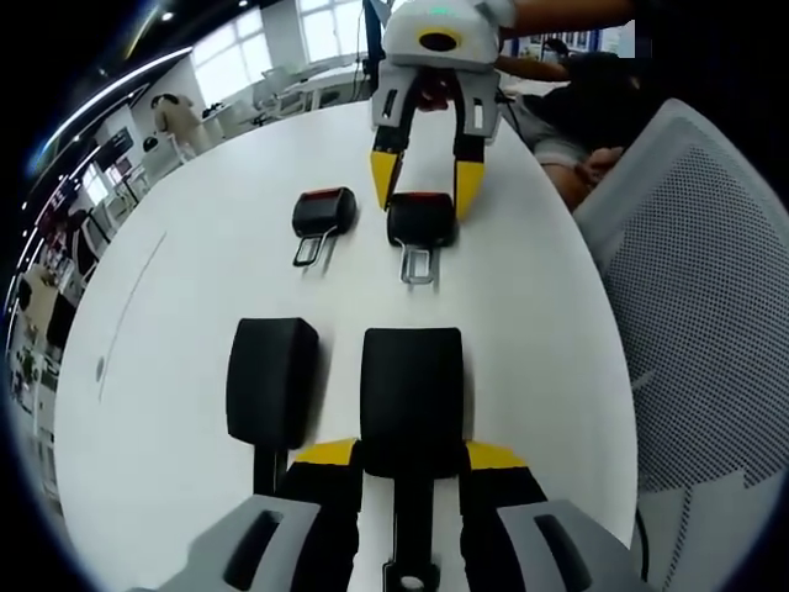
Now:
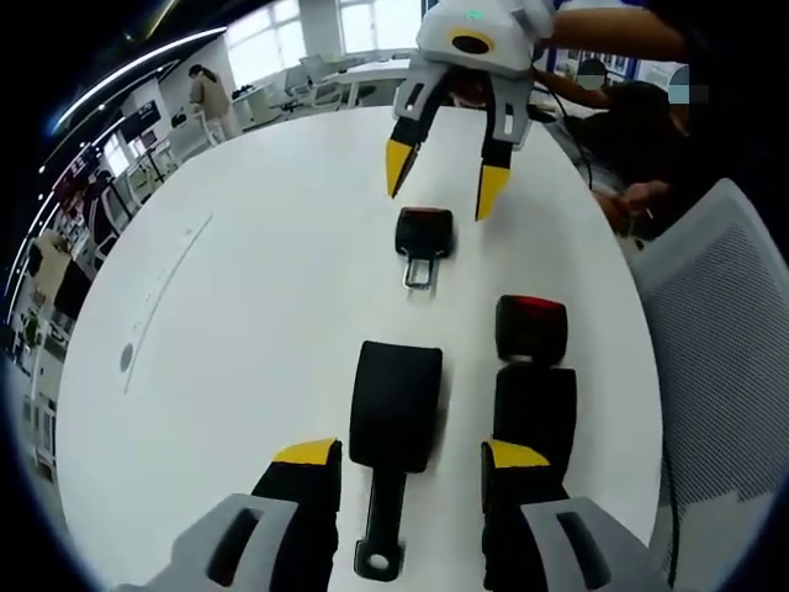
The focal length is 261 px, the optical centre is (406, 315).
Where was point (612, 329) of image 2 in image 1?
[547, 283]
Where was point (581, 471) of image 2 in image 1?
hidden
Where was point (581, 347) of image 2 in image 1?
[501, 305]
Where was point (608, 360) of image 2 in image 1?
[542, 319]
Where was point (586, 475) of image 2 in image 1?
hidden
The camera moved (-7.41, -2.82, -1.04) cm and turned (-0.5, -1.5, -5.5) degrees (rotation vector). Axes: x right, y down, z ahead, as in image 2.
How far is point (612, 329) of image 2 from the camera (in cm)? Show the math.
Same point in image 1: (547, 283)
Lens distortion: too large to triangulate
Depth ≈ 18.4 cm
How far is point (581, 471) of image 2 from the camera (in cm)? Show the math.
Same point in image 1: hidden, so can't triangulate
Depth ≈ 13.3 cm
